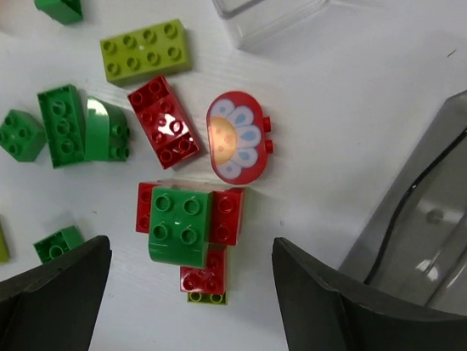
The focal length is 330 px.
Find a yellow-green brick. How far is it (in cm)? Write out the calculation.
Pixel: (141, 54)
Edges: (104, 63), (188, 43)
Size in pixels = √((188 − 104)² + (63 − 43)²) = 86 px
True size ≈ 6.6 cm
Distance = focal length × true size / size in pixels = 330 × 6.6 / 86 = 25.3 cm
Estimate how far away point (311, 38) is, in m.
0.238
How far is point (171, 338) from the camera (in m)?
0.285
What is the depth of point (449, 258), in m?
0.233
